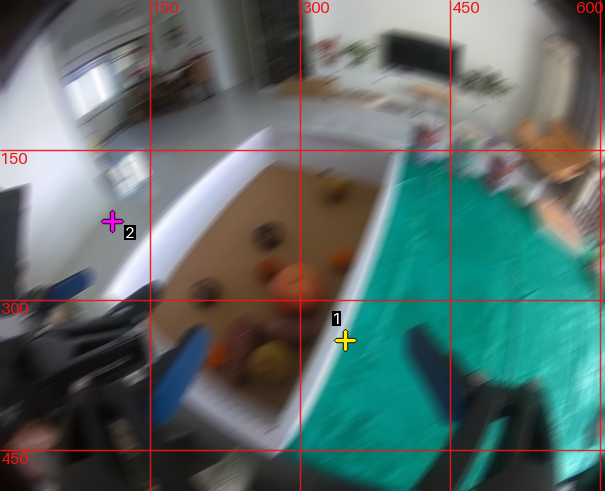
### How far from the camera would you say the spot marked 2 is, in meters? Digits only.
1.402

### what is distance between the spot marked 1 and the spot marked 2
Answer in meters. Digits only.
2.035

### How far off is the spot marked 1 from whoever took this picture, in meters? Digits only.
0.287

